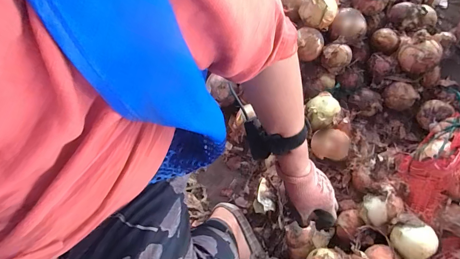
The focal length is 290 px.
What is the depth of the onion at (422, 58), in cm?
69.0
